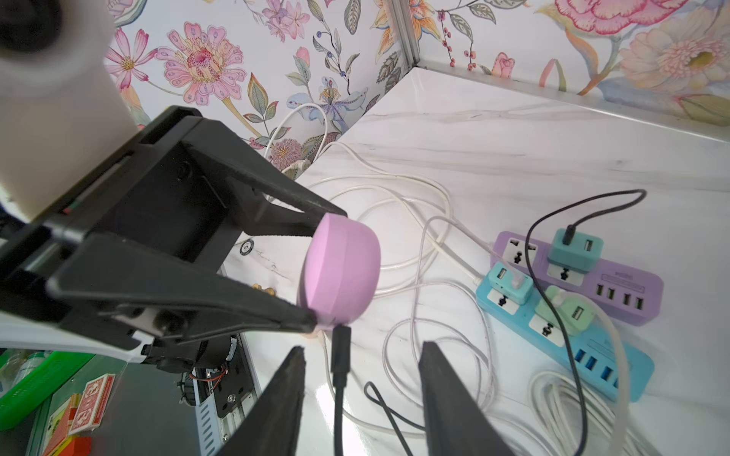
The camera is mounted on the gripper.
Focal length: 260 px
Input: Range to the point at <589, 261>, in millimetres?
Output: 267 mm
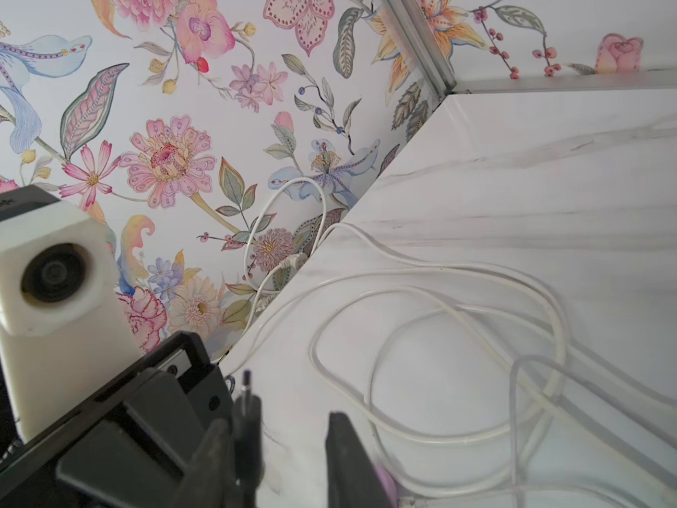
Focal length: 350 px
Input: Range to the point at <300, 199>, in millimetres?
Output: 685 mm
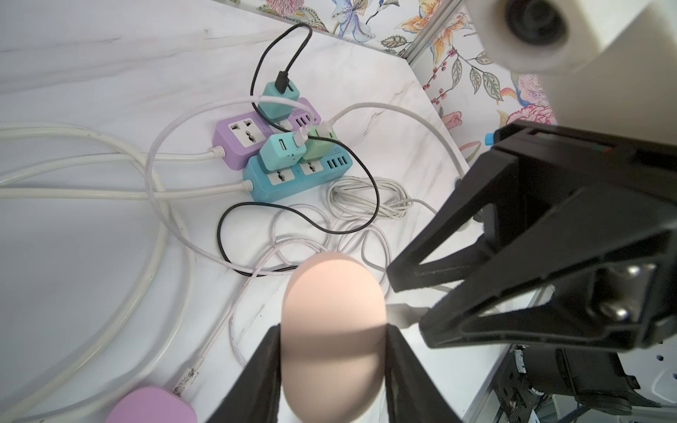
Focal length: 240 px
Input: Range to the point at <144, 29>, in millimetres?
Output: 312 mm
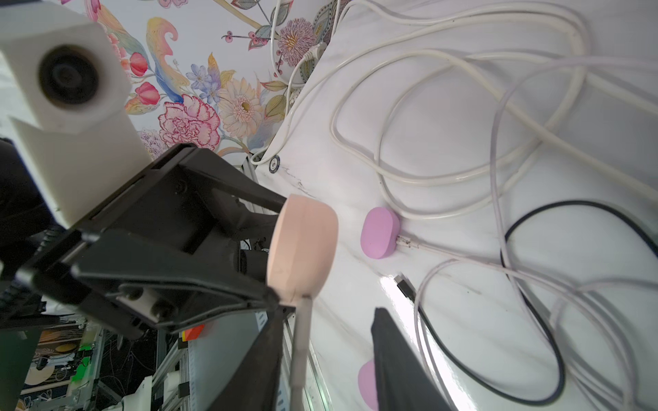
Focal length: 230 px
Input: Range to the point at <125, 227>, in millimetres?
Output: 110 mm
